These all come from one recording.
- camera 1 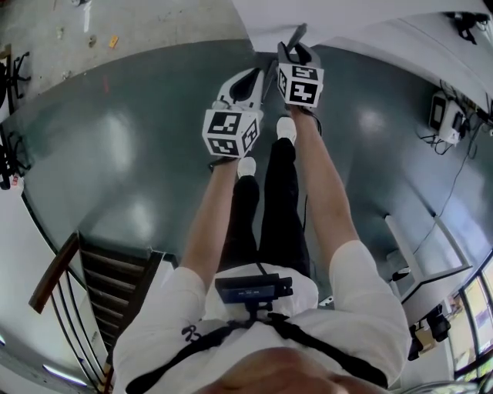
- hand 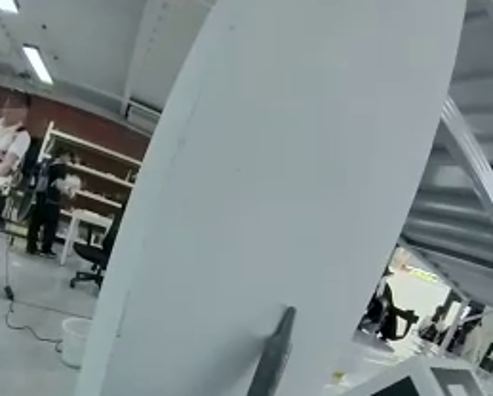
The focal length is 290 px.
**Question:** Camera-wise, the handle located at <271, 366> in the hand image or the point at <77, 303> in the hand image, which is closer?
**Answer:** the handle located at <271, 366> in the hand image

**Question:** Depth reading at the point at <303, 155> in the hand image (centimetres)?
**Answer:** roughly 20.6 centimetres

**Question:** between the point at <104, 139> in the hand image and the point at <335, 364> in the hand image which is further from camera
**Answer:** the point at <104, 139> in the hand image

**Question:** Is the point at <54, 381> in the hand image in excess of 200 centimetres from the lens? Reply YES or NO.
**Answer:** NO

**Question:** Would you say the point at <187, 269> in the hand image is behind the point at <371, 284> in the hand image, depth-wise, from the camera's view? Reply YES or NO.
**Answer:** NO

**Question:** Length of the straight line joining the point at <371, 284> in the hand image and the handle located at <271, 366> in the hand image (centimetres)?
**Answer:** roughly 12.4 centimetres

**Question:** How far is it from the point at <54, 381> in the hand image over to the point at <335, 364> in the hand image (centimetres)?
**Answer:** roughly 179.2 centimetres

